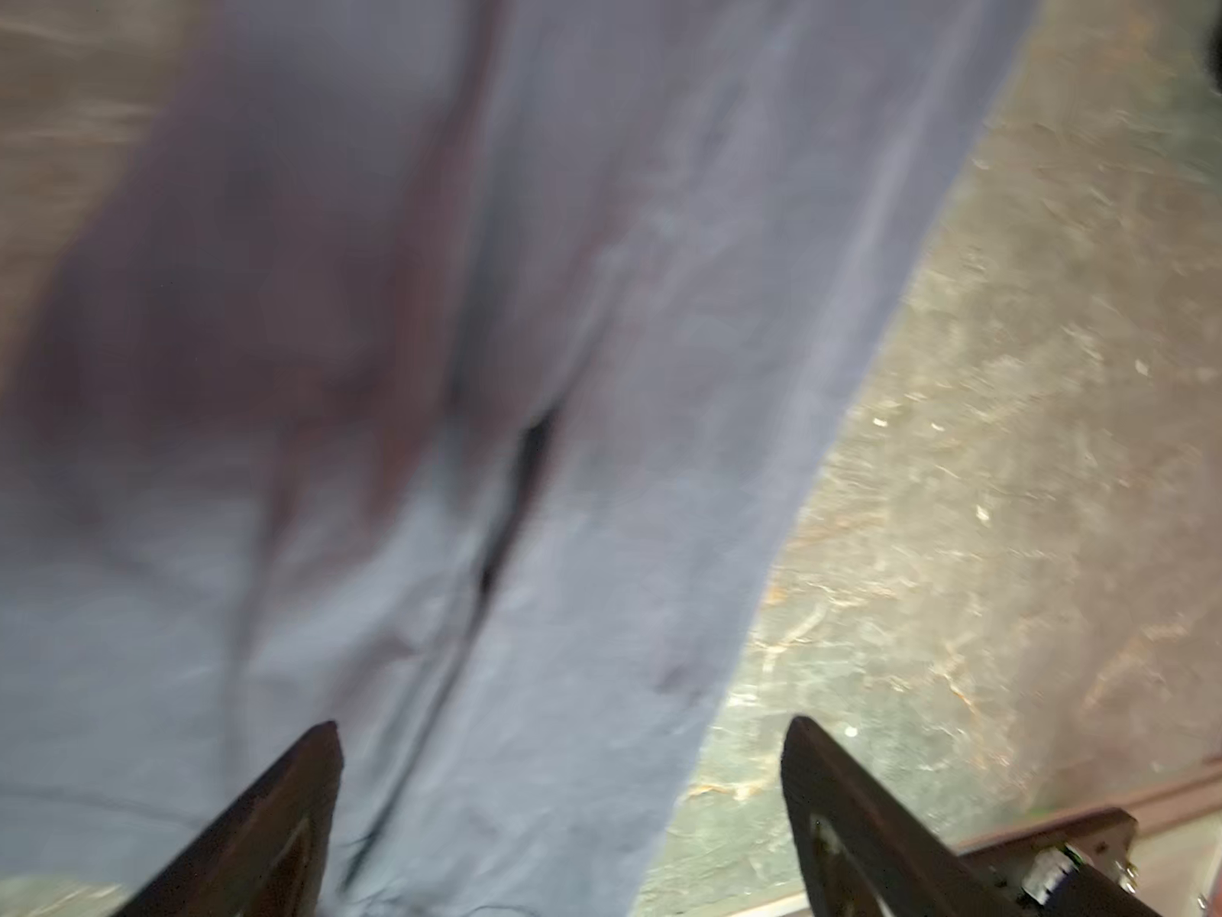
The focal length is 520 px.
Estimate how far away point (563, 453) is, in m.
0.177
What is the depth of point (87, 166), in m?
0.126
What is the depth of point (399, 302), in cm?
15.3
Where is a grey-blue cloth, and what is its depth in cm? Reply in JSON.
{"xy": [391, 466], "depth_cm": 16.1}
